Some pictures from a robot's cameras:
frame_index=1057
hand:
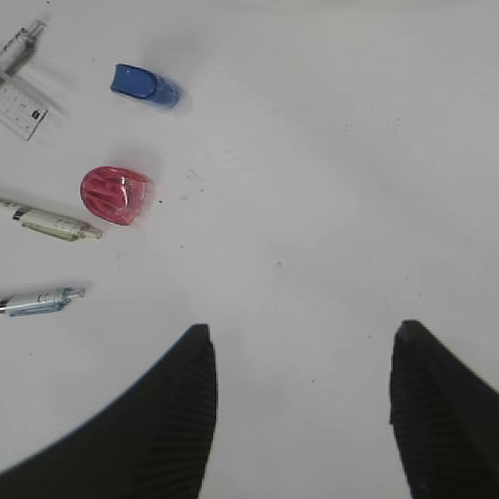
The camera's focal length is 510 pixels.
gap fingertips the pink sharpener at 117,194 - 10.6 inches
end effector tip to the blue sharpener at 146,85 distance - 10.0 inches
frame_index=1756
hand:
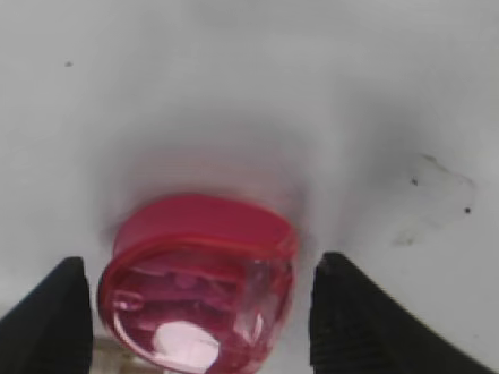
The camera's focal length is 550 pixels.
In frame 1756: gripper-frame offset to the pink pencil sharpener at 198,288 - 0.0 inches to the right / 0.0 inches down / 0.2 inches back
